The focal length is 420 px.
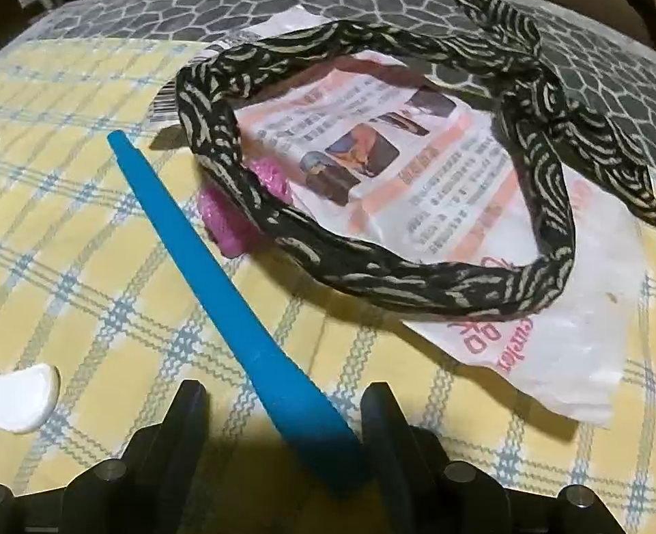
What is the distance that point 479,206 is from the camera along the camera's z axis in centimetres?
17.3

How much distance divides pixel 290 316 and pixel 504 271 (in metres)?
0.08

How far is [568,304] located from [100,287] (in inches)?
7.04

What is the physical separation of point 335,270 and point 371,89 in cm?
12.4

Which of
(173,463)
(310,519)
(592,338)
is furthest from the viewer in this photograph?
(592,338)

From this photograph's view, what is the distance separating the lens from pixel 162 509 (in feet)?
0.22

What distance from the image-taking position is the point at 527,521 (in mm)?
66

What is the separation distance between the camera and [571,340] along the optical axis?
130 mm

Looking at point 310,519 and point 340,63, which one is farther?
point 340,63

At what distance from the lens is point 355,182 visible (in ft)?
0.50

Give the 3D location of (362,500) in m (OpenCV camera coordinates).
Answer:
(0.011, 0.068, 0.111)

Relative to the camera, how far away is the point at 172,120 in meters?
0.18

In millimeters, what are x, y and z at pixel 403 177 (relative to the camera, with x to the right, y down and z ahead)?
(32, -37, 171)

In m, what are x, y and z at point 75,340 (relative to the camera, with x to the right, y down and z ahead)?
(-0.092, 0.027, 0.132)

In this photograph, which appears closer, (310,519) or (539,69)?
(310,519)

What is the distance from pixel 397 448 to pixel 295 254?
6.0 centimetres

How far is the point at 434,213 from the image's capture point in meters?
0.17

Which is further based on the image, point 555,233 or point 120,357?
point 555,233

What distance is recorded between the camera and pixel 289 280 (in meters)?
0.15

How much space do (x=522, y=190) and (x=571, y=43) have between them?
0.26 m

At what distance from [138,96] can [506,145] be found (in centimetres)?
20.8

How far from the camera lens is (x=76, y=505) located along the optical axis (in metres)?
0.06

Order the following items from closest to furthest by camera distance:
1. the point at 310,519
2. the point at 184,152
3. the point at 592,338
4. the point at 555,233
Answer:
the point at 310,519 < the point at 592,338 < the point at 555,233 < the point at 184,152
